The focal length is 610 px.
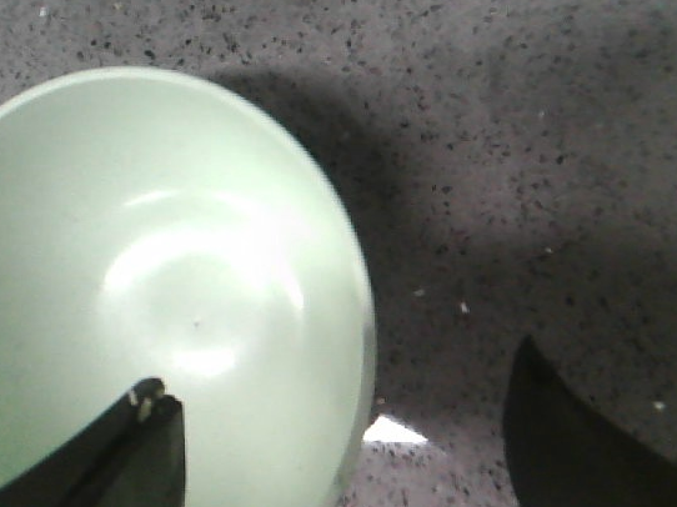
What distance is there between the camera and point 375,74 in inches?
7.77

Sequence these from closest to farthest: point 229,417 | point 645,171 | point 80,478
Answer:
point 80,478, point 645,171, point 229,417

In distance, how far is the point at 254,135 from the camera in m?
0.153

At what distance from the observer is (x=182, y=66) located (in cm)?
21.1

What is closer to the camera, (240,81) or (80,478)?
(80,478)

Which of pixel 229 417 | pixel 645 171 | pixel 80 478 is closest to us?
pixel 80 478

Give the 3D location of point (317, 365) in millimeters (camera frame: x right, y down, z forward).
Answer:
(-6, 35, 193)

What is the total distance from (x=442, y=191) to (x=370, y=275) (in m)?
0.034

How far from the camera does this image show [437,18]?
194 mm

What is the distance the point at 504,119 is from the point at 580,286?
0.180ft

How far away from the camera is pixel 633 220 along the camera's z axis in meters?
0.180

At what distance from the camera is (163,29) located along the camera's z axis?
213mm

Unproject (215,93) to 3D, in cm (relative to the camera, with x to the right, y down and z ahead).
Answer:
(-2.9, -3.8, 14.7)

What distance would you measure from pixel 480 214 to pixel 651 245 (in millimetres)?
48

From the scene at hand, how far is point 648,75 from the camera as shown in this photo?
0.181 meters

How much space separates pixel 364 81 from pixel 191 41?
0.062 meters

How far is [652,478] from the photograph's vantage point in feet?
0.252

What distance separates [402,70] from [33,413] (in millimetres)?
158

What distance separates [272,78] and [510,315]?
108mm

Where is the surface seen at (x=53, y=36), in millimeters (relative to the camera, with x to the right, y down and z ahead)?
(-103, -78, 221)

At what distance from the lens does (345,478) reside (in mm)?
140

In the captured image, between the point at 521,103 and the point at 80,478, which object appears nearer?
the point at 80,478

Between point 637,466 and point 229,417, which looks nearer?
point 637,466
